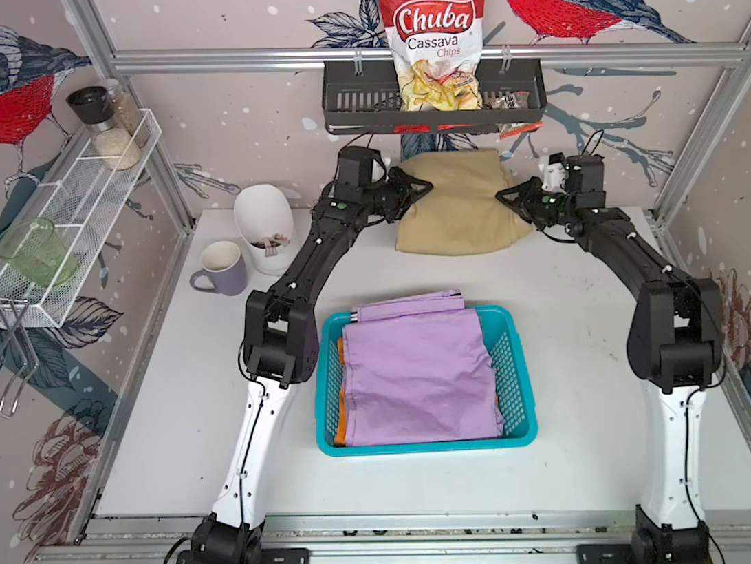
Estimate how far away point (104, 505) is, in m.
0.824
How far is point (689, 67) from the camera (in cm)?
100.2
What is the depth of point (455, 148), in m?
1.160
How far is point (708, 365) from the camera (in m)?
0.620
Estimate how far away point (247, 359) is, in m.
0.708
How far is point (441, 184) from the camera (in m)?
1.015
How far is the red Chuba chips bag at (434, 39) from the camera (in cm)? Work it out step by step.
True size ~ 15.5 cm
Edge pixels: (388, 39), (481, 39)
Apparent size = 481 - 388 = 93 px
Focal length ~ 500 px
Distance from the camera = focal length * true size / apparent size = 500 * 15.5 / 93 = 83.3 cm
